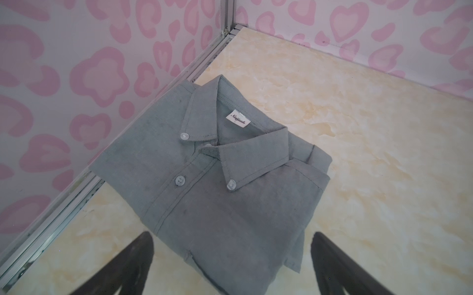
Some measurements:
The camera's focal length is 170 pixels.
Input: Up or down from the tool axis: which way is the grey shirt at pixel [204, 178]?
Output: down
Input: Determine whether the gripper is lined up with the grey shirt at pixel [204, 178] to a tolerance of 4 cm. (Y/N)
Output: N
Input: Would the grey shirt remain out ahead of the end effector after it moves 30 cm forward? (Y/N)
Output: N
